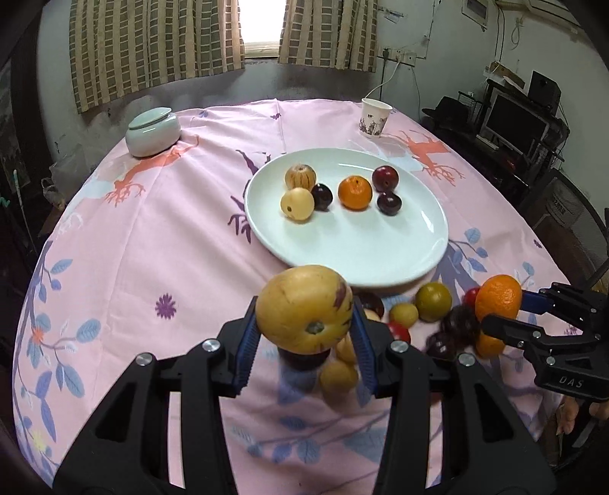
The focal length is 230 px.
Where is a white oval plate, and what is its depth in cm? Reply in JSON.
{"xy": [373, 248], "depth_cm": 26.0}
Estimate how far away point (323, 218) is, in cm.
28.7
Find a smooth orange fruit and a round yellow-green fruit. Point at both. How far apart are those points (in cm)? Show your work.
Smooth orange fruit: pixel (354, 189), depth ≈ 28.3 cm
Round yellow-green fruit: pixel (305, 306), depth ≈ 9.0 cm
Offset in the image plane ≈ 10.9 cm
Depth offset = 28.3 - 9.0 = 19.3 cm
Straight-line distance = √(offset in the image plane² + depth offset²) = √(10.9² + 19.3²) = 22.2 cm
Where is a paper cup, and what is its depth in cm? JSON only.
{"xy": [375, 112], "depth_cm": 43.7}
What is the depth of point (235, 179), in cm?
34.2
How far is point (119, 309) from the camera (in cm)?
18.5
